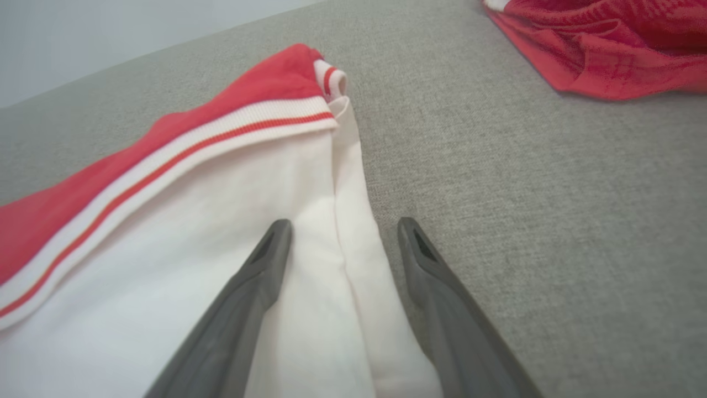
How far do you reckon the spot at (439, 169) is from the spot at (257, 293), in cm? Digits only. 7.9
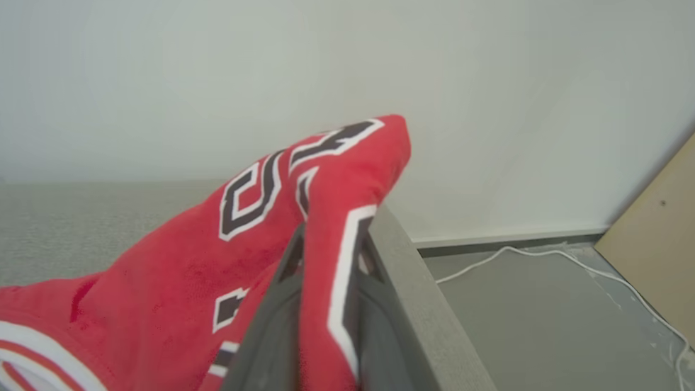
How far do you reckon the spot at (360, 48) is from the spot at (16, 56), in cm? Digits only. 41.0
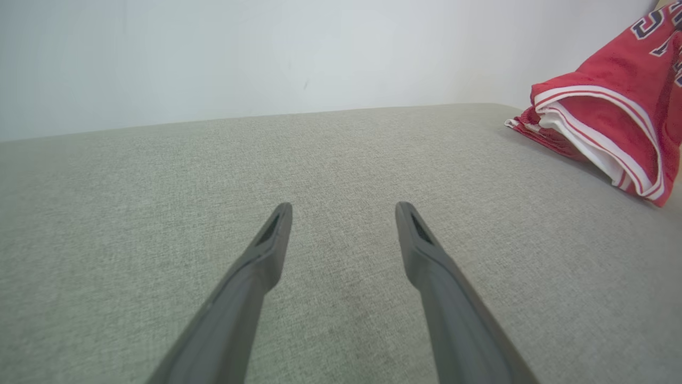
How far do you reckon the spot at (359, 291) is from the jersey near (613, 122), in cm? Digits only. 34.6
